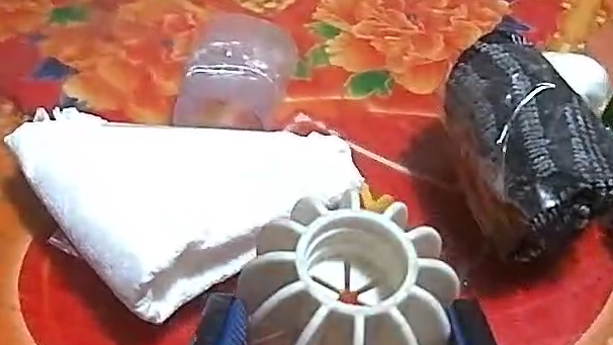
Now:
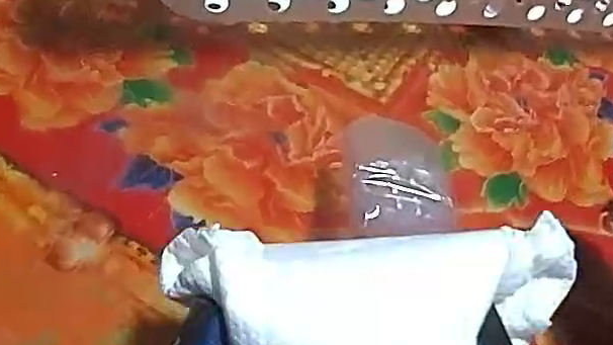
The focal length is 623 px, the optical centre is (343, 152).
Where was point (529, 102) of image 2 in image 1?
[420, 17]
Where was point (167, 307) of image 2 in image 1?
hidden
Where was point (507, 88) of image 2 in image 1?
[400, 6]
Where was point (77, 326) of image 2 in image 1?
out of view
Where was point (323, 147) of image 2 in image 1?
hidden
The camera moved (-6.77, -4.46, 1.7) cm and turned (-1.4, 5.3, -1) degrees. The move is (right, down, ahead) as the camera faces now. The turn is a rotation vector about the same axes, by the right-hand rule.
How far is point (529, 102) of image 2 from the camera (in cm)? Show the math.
Same point in image 1: (420, 17)
Lens distortion: too large to triangulate
Depth ≈ 25.1 cm
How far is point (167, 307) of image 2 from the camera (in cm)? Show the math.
Same point in image 1: hidden, so can't triangulate
Depth ≈ 15.6 cm
